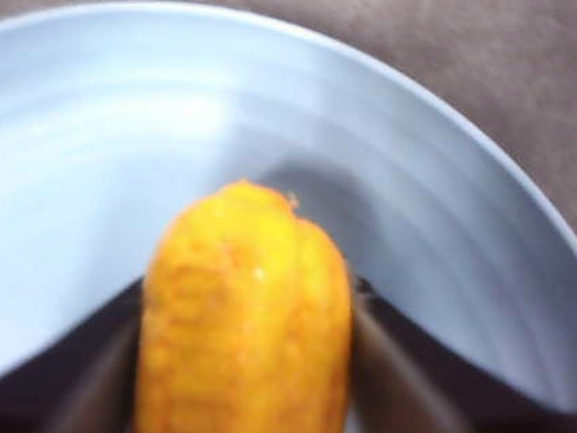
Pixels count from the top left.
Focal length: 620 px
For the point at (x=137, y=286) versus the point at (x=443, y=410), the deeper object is the point at (x=137, y=286).
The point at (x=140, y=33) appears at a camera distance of 12.1 cm.
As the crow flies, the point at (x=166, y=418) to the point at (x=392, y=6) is 10.0 cm.
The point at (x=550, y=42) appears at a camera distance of 13.8 cm.
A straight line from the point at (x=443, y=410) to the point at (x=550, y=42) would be 9.0 cm long.
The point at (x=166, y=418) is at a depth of 9.5 cm.
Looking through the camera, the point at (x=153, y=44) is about 12.2 cm away.
